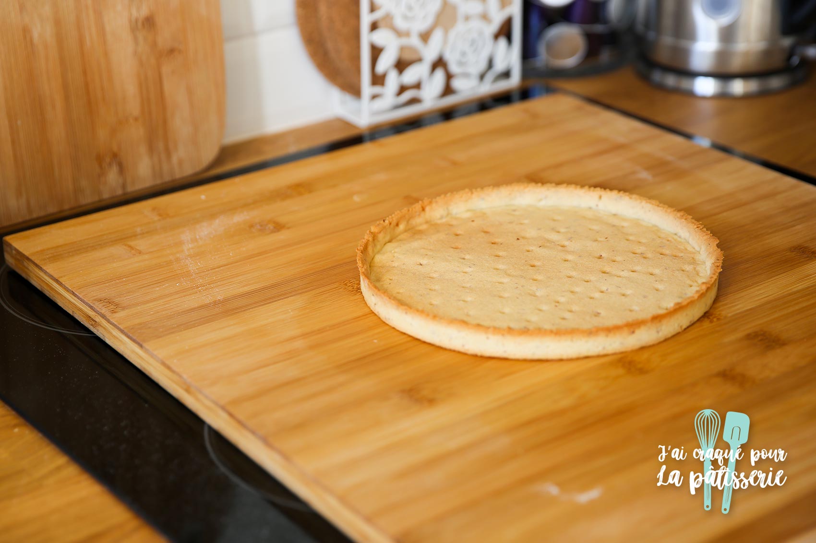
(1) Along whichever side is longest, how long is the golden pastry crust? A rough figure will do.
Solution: Around 20 cm.
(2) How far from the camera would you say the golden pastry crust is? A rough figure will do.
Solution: Around 74 cm.
